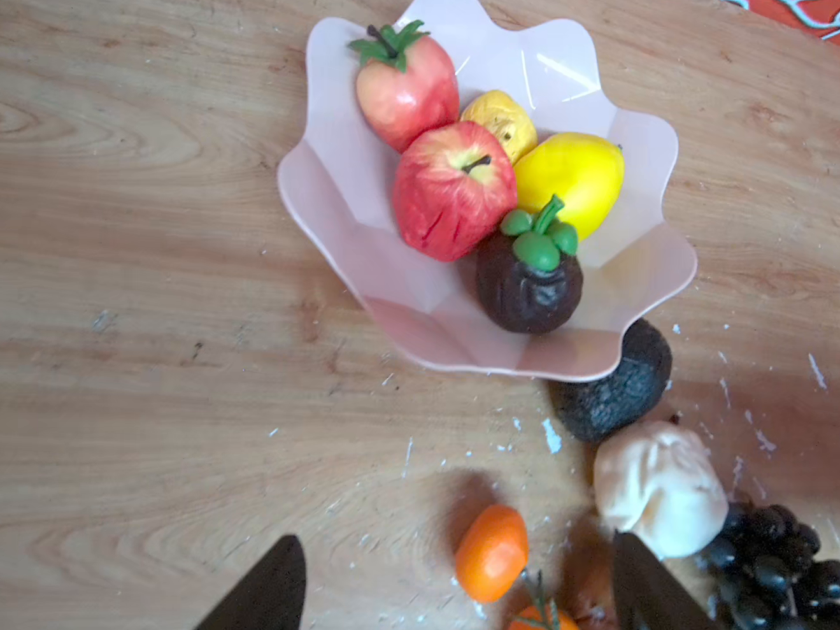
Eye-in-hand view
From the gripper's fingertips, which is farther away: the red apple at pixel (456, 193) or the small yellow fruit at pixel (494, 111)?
the small yellow fruit
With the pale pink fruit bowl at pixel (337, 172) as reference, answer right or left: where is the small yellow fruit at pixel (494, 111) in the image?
right
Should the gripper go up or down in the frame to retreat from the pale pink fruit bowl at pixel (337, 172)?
down
